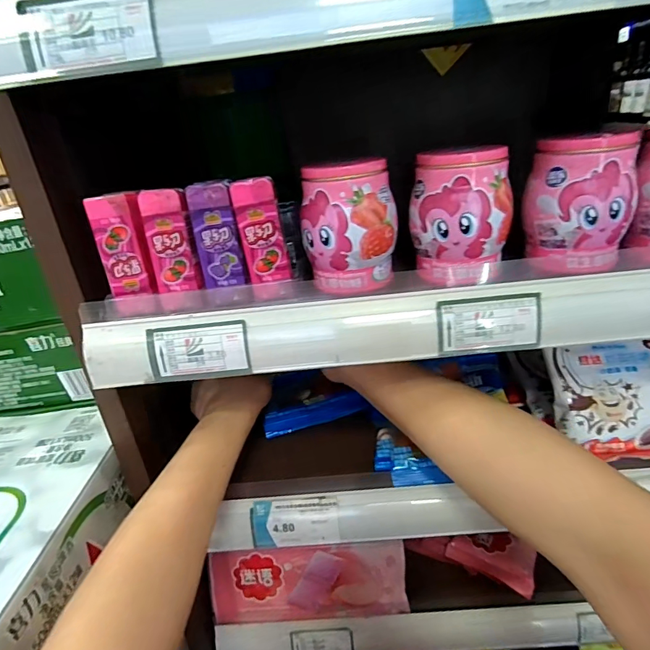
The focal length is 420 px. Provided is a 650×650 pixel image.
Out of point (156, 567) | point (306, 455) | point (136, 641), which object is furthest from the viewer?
point (306, 455)

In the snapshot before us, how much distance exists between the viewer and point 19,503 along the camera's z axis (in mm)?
303

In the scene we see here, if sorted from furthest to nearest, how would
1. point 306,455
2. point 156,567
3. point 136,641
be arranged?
1. point 306,455
2. point 156,567
3. point 136,641

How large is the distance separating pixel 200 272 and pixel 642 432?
0.368m

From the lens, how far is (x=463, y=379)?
407 millimetres

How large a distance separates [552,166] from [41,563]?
396mm

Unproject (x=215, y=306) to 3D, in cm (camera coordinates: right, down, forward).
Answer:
(-7.1, -1.2, 27.3)

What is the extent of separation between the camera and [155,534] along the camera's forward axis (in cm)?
24.9

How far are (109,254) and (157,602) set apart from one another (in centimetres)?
20.5

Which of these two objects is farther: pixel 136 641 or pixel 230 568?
pixel 230 568

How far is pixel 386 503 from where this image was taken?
1.147 ft

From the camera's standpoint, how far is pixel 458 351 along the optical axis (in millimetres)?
266

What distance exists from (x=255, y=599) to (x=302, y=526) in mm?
152

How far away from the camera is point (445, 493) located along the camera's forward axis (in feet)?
1.125

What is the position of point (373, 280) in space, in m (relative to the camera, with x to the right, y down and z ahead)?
(0.032, -0.029, 0.275)

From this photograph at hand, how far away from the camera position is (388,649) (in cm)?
43.0

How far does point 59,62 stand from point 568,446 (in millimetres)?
339

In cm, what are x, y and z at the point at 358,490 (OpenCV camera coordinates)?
(2.8, 13.6, 34.5)

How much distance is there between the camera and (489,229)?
25.2cm

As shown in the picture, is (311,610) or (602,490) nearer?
(602,490)

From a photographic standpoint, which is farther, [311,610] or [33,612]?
[311,610]

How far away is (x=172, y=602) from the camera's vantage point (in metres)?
0.239

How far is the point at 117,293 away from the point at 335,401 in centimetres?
24.3
